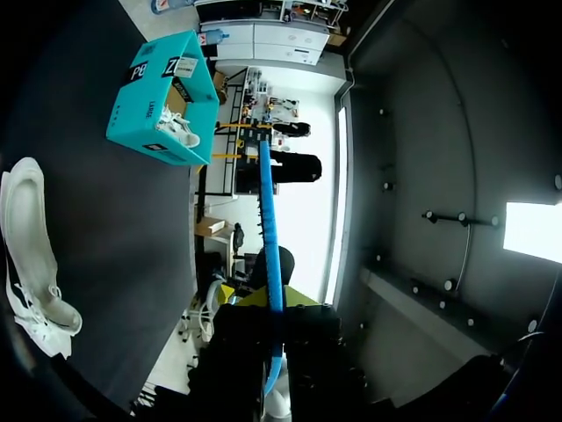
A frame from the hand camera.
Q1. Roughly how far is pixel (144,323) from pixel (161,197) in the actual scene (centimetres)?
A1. Looks like 43.5 cm.

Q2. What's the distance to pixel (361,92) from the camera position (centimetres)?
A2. 292.2 cm from the camera.

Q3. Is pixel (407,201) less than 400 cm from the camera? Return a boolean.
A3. true

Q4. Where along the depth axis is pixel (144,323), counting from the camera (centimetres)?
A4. I'd say 38.4 cm.

